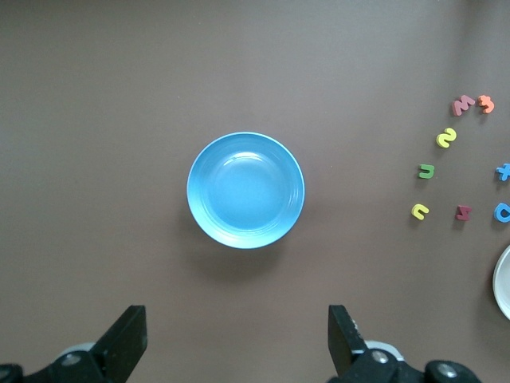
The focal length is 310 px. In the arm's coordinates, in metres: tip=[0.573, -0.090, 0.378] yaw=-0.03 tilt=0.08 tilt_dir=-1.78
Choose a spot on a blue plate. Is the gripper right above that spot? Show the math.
Blue plate: at (245, 191)
Where the gripper would land: (254, 195)
Offset right in the picture ~ -0.015 m
Offset up in the picture ~ 0.008 m
Picture right, in the arm's axes = (cos(yaw), sin(yaw)) = (cos(-0.03), sin(-0.03)) = (1.000, -0.030)
Picture up, in the arm's axes = (-sin(yaw), cos(yaw)) = (0.030, 1.000)
Move = offset right * picture right + offset up * picture up = -0.015 * (1.000, -0.030) + 0.008 * (0.030, 1.000) = (-0.015, 0.008) m
Target = tip + move = (0.573, -0.090) + (-0.015, 0.008) = (0.558, -0.082) m
Distance to move = sqrt((-0.015)**2 + 0.008**2) = 0.017 m
Lined up (within 0.02 m)? 0.017 < 0.02, so yes
